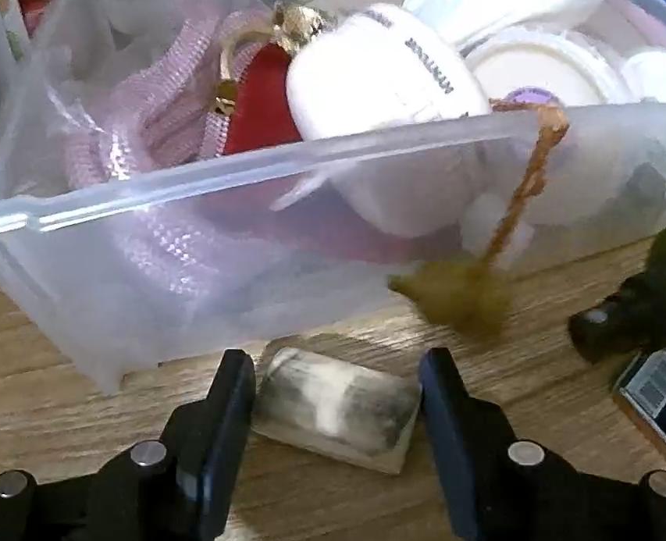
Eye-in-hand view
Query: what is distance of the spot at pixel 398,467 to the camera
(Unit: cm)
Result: 11.5cm
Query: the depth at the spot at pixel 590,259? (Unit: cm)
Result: 16.4cm
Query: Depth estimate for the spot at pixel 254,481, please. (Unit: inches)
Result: 4.7in
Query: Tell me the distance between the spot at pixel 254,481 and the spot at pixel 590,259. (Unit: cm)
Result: 14.1cm
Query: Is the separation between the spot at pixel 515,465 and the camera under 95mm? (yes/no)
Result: yes
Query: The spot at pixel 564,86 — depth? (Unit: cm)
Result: 12.7cm
